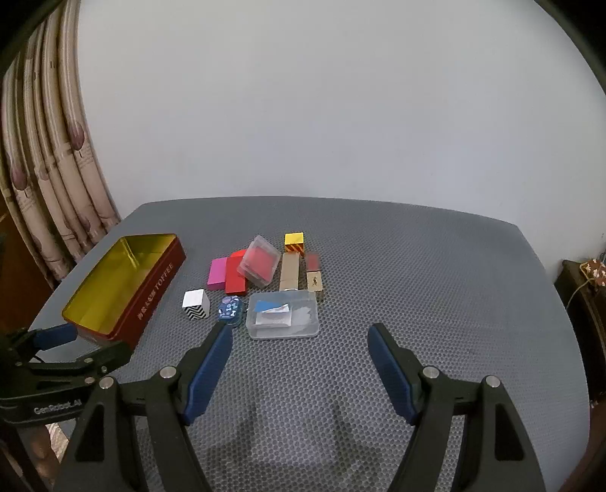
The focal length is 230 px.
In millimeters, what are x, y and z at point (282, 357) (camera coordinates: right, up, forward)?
(-25, -112, 256)

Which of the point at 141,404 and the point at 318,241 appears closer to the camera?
the point at 141,404

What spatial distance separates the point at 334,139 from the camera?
49.6 cm

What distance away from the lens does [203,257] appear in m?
0.423

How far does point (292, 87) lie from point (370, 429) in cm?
61.6

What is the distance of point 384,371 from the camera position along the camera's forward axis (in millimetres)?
87

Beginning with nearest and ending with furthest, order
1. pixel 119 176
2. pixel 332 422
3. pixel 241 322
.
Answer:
pixel 332 422
pixel 241 322
pixel 119 176

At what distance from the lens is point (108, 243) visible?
1.721 ft

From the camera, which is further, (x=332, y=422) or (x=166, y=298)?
(x=166, y=298)

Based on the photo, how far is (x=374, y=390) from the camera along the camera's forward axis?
0.214 meters

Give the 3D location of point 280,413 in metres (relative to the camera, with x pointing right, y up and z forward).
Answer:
(-0.023, -0.157, 0.204)

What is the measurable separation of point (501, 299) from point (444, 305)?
0.116 meters

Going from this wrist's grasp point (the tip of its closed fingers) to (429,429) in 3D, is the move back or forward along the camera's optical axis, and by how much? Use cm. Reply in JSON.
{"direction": "back", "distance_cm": 8.2}

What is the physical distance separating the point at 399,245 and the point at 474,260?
0.491 feet

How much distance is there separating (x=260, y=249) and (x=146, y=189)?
25.57 inches

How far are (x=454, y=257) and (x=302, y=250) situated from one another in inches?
10.84

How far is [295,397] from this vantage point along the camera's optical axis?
0.709 ft

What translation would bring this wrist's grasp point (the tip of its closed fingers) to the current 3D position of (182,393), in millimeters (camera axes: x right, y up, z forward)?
(-42, -9, -66)

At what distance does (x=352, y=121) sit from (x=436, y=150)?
0.689ft

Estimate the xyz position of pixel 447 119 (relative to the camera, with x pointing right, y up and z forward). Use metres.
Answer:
(0.327, 0.323, 0.389)

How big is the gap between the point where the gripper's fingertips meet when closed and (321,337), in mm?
157

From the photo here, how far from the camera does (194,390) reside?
2.60 inches

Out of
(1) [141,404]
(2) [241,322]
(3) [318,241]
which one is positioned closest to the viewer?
(1) [141,404]

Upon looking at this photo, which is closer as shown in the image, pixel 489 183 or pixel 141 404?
pixel 141 404

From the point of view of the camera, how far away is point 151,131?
0.540m

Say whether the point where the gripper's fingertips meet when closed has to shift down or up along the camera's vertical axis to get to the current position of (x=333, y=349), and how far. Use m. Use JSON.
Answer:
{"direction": "down", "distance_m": 0.067}

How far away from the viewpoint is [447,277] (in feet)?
1.076
